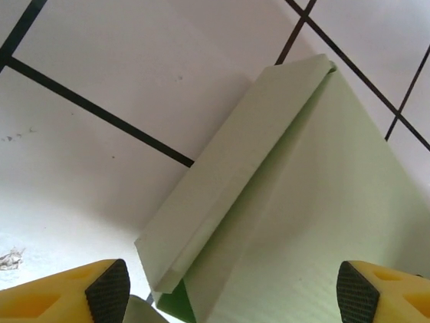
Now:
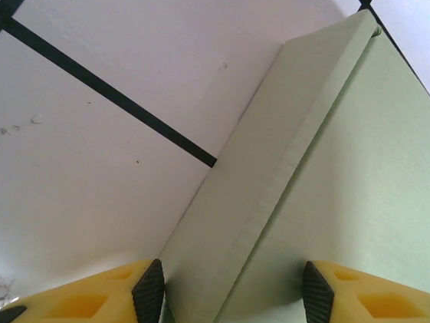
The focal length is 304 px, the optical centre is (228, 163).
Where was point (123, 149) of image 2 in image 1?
[101, 148]
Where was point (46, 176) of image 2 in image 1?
[43, 171]
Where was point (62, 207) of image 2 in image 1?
[56, 194]
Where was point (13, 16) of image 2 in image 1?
[12, 55]
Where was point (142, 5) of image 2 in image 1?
[108, 37]
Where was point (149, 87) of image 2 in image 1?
[119, 99]
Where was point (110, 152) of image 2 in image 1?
[91, 150]
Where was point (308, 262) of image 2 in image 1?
on the gripper
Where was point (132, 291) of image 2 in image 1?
on the gripper
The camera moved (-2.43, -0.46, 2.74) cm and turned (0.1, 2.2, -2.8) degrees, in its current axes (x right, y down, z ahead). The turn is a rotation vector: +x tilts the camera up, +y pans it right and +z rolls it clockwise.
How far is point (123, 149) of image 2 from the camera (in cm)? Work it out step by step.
Match in image 1: (101, 148)
Lens distortion: small
Without the rotation = (101, 148) rotated by (-0.1, -2.2, 2.8) degrees = (88, 142)
Disparity in x = 88 − 123 = -35 px
Pixels from centre = 88 − 228 = -140 px
Depth = (focal length × move right − pixels from centre × move ahead) ÷ disparity = (304 × (-2.43) − (-140) × 2.74) ÷ (-35) = (-738.72 − (-383.6)) ÷ (-35) = -355.12 ÷ (-35) = 10.1 cm
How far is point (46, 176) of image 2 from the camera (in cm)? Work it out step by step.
Match in image 1: (43, 171)
Lens distortion: small
Without the rotation = (43, 171) rotated by (-0.1, -2.2, 2.8) degrees = (26, 162)
Disparity in x = 26 − 46 = -20 px
Pixels from centre = 26 − 228 = -202 px
Depth = (focal length × move right − pixels from centre × move ahead) ÷ disparity = (304 × (-2.43) − (-202) × 2.74) ÷ (-20) = (-738.72 − (-553.48)) ÷ (-20) = -185.24 ÷ (-20) = 9.3 cm
